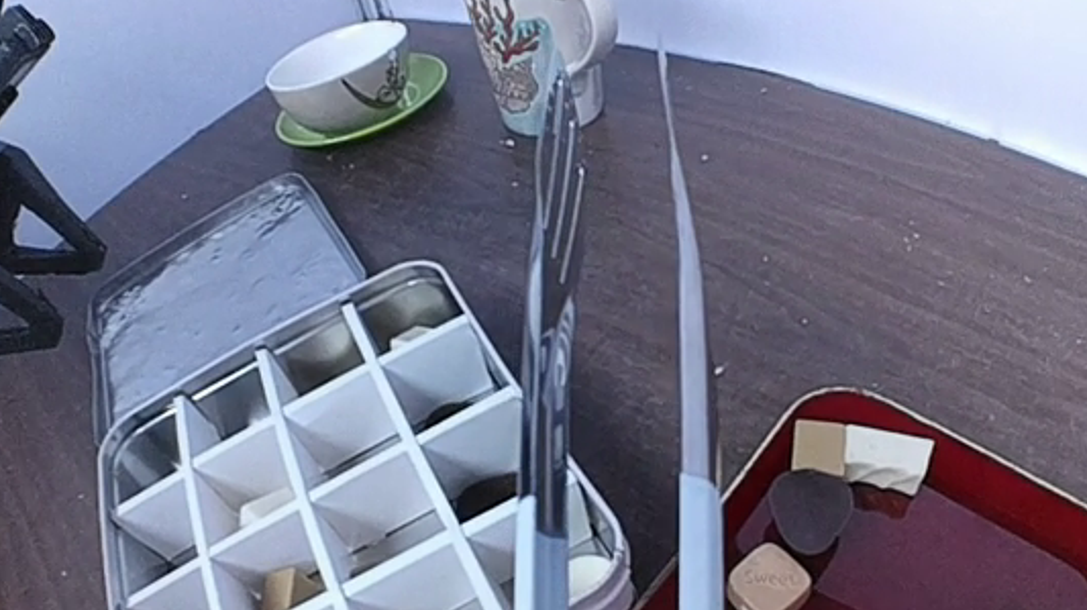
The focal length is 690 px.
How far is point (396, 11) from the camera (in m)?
0.724
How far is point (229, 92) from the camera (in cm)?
63.1
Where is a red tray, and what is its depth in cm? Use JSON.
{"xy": [990, 545], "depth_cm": 24.1}
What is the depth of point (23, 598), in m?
0.270
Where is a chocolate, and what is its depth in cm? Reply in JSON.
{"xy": [808, 498], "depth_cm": 24.6}
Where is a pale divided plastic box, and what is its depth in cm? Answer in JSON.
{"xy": [315, 413], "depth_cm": 26.7}
